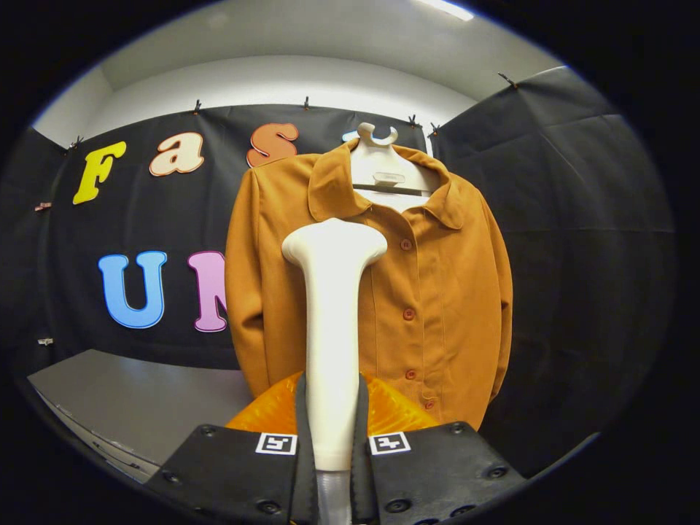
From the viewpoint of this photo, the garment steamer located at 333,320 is 0.125 metres away.
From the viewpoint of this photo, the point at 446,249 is 0.314 metres away.
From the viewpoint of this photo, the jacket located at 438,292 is 0.304 metres away.
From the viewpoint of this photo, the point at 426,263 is 0.305 metres away.
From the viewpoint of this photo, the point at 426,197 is 0.332 metres away.
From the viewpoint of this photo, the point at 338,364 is 0.110 metres away.
